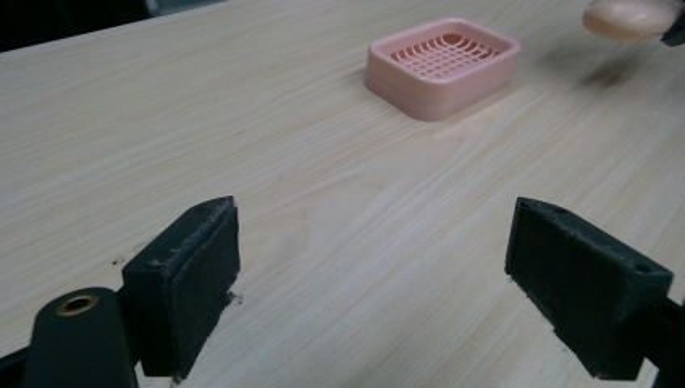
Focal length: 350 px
In the picture, would the peach-coloured soap bar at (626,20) be moved right or left to get to the pink soap dish at (441,65)?
Answer:
left
From this view, does the pink soap dish at (441,65) appear wider than 30 centimetres? True or false?
Answer:
false
